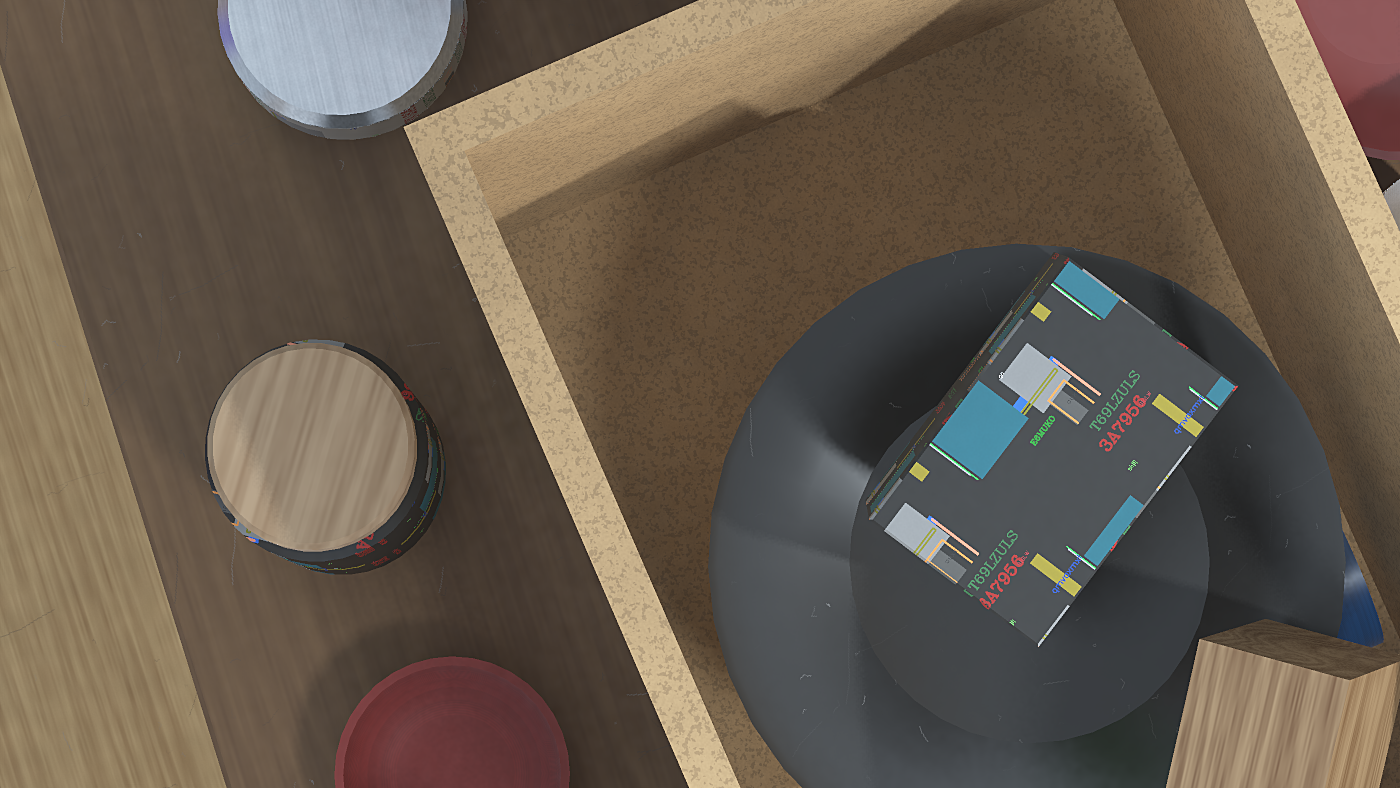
The actual distance between the jar located at (325,457) and the box located at (1048,447) is close to 0.24 m.
The plate located at (921,651) and the spot at (1384,546) sit about 0.17 m from each other.
Looking through the camera, the jar located at (325,457) is about 1.32 m away.
The camera sees the box located at (1048,447) at a depth of 1.25 m.
Straight-line distance, the spot at (65,567) to the spot at (1253,204): 1.13 m.
The plate located at (921,651) appears at a camera distance of 1.35 m.
